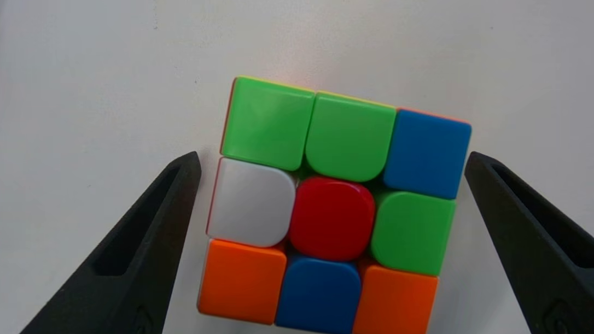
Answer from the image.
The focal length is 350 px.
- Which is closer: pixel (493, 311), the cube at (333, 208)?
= cube at (333, 208)
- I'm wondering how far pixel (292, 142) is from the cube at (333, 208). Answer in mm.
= 18
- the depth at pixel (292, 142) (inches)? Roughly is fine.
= 3
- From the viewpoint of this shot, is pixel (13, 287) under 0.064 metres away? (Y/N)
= N
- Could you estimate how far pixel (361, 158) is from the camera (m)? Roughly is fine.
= 0.08
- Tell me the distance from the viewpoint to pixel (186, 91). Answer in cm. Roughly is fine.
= 14
